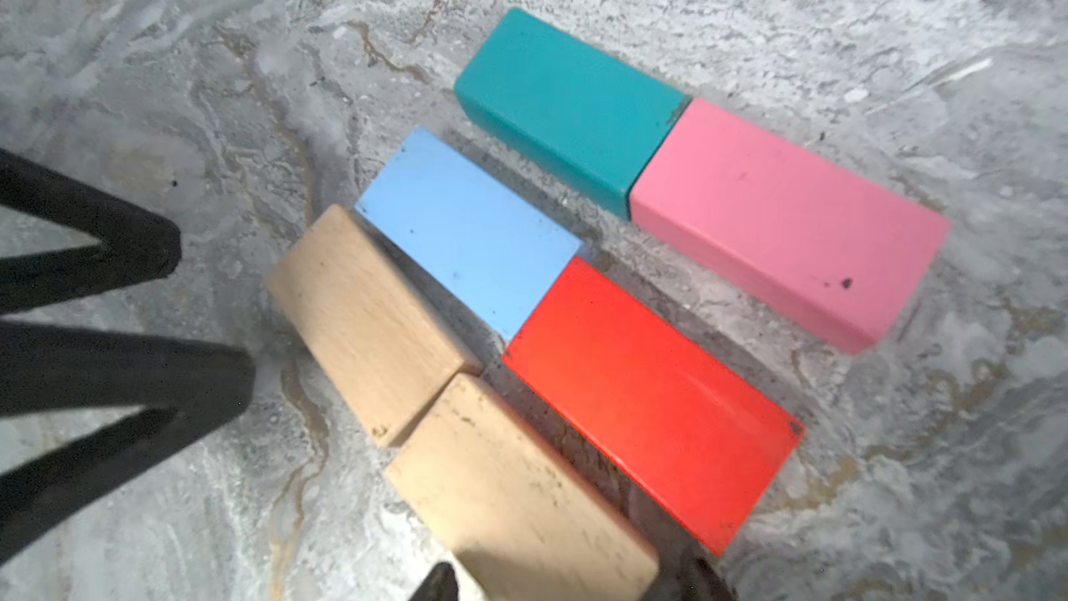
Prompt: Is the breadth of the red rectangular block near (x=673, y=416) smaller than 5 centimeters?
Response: yes

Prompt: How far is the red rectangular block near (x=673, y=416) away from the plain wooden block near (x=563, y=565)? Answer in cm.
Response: about 3.5 centimeters

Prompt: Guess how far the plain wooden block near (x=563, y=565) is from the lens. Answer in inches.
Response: about 3.4 inches

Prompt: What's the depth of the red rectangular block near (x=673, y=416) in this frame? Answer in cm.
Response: about 8.8 centimeters

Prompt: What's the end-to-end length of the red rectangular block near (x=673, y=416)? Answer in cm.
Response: about 5.7 centimeters

